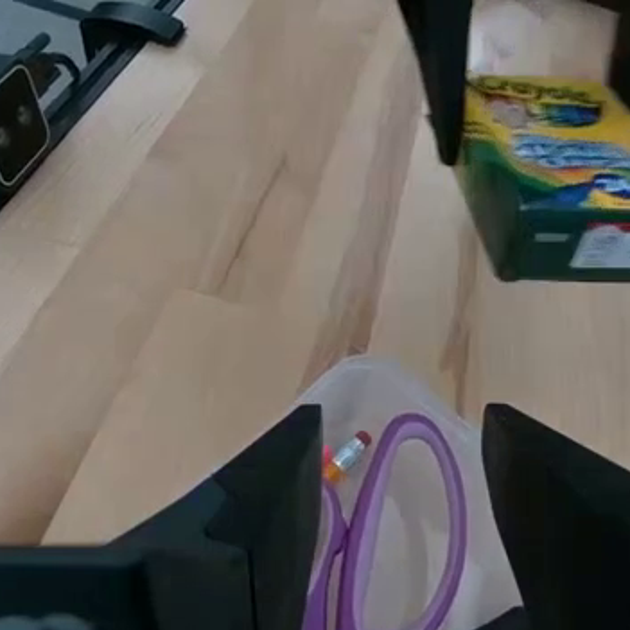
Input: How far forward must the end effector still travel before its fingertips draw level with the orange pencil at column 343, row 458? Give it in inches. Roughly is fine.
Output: 4
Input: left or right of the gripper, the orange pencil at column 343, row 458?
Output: left
